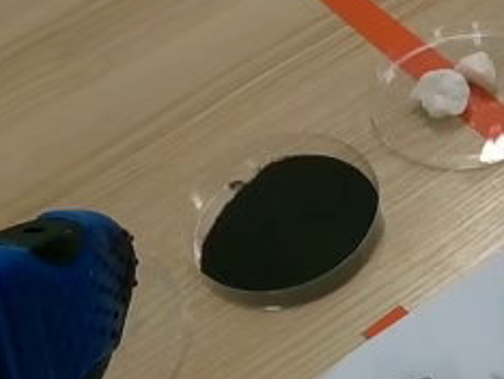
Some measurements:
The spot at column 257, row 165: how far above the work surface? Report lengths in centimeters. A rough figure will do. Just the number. 0
